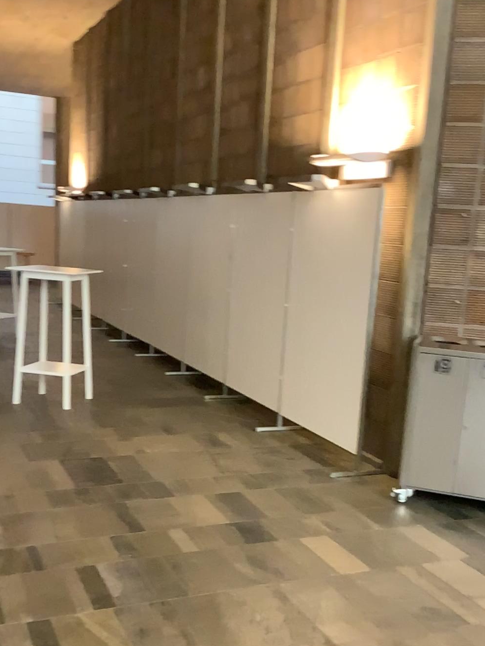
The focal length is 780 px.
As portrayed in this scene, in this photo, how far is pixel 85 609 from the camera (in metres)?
3.18

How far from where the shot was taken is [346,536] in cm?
416

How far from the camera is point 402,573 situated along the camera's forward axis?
373 cm

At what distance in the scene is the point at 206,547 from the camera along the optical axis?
12.8 ft

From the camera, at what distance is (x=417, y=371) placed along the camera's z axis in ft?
15.3

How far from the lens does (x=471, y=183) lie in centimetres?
500

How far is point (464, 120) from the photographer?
5.00 meters

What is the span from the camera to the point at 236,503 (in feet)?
14.9

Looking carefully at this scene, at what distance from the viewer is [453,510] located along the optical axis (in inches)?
182
